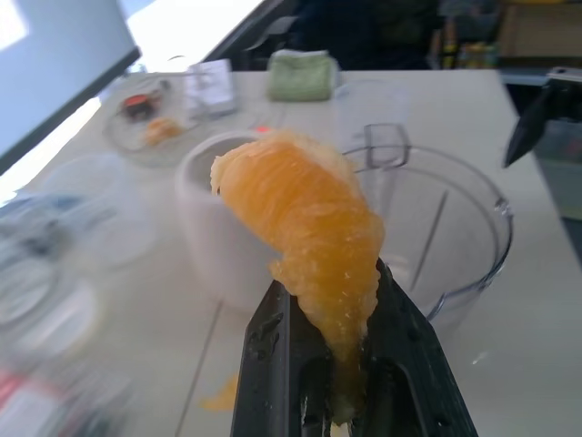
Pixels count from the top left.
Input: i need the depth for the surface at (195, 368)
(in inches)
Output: 13.7 in
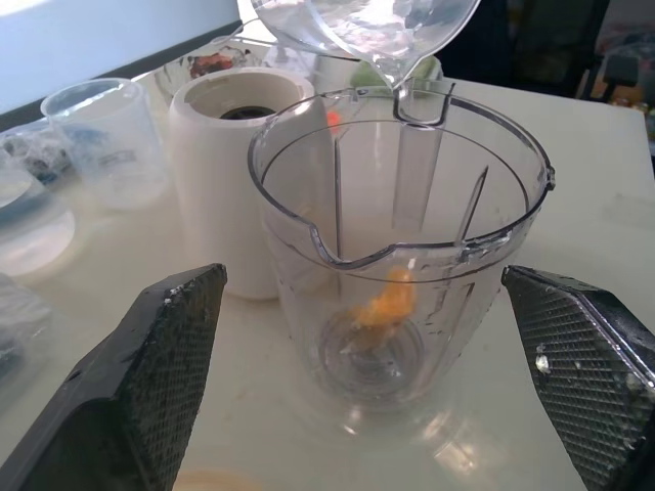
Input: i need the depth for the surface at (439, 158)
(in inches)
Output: 9.2 in
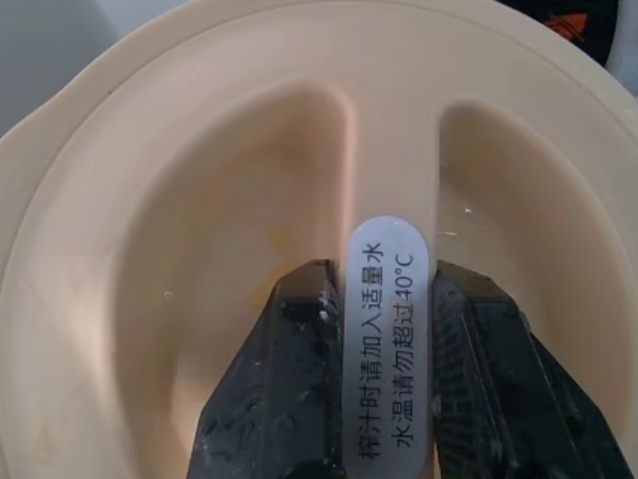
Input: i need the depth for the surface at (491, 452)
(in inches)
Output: 2.5 in
